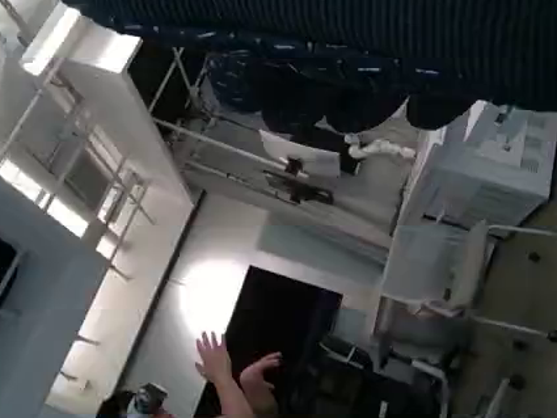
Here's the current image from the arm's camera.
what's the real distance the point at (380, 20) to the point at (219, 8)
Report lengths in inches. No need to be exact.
Approximately 1 inch.
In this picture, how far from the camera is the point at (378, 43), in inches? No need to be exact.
Approximately 3 inches.
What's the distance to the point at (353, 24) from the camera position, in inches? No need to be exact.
Approximately 3 inches.
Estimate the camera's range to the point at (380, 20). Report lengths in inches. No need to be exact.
Approximately 3 inches.
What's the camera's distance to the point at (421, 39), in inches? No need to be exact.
Approximately 3 inches.
